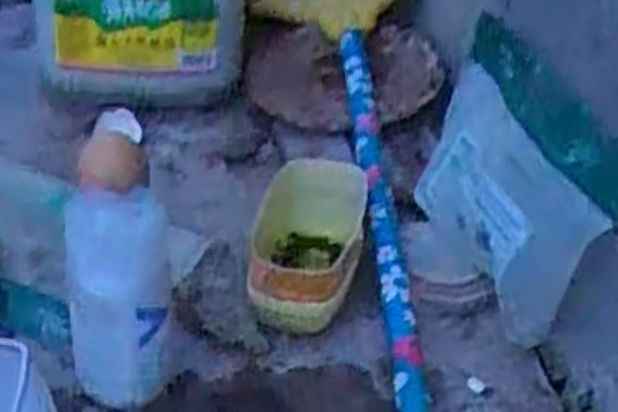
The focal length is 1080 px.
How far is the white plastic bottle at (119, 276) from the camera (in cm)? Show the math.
Endpoints: (107, 109), (132, 407)
True size ≈ 19.0 cm
Size in pixels = √((132 - 107)² + (407 - 109)²) = 299 px
Distance = focal length × true size / size in pixels = 1080 × 19.0 / 299 = 68.6 cm
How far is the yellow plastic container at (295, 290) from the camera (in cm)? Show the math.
Endpoints: (315, 157), (296, 333)
True size ≈ 13.6 cm
Size in pixels = √((315 - 296)² + (333 - 157)²) = 177 px
Distance = focal length × true size / size in pixels = 1080 × 13.6 / 177 = 83.0 cm
